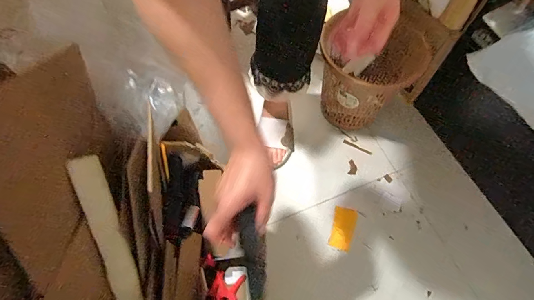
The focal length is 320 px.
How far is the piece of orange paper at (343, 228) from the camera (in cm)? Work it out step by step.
Opposite edges: (348, 208), (338, 250)
Actual size ~ 11.9 cm
Apparent size = sqrt((348 - 338)**2 + (250 - 208)**2) = 43 px
Depth = focal length * actual size / apparent size = 320 * 11.9 / 43 = 88.6 cm
